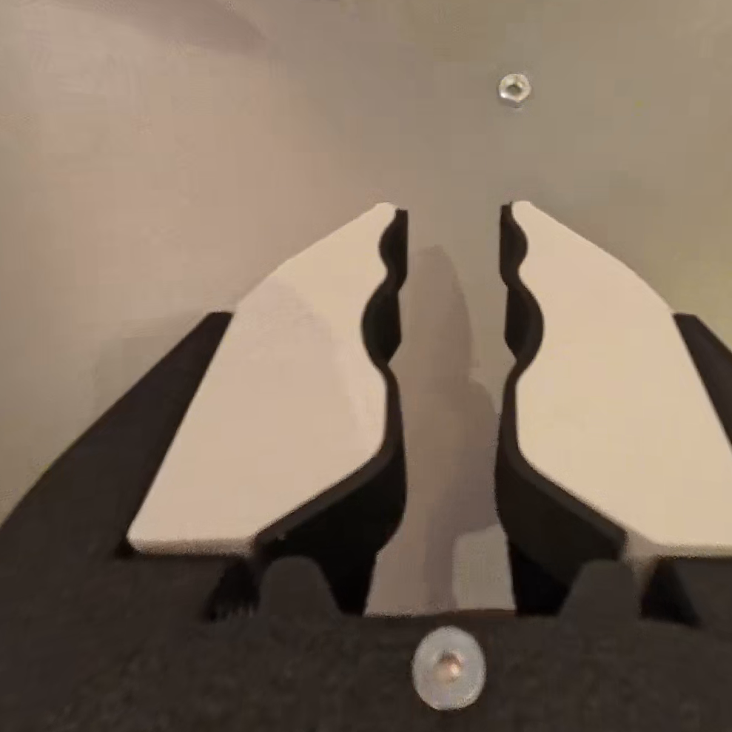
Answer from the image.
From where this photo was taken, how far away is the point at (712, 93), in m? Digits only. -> 0.172
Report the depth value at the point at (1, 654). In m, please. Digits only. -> 0.065
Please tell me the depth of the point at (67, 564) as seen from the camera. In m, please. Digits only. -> 0.071
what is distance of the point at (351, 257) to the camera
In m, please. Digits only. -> 0.107
